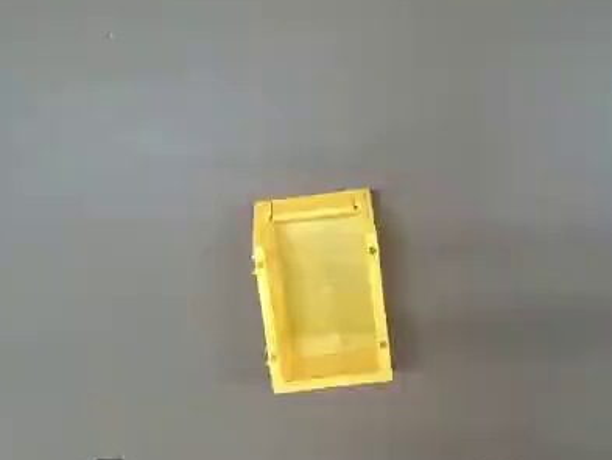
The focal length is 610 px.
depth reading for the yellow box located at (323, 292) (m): 0.628
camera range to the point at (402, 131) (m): 0.615
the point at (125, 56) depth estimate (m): 0.628
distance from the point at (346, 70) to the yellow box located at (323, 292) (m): 0.224
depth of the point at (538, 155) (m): 0.608
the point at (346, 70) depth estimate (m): 0.614
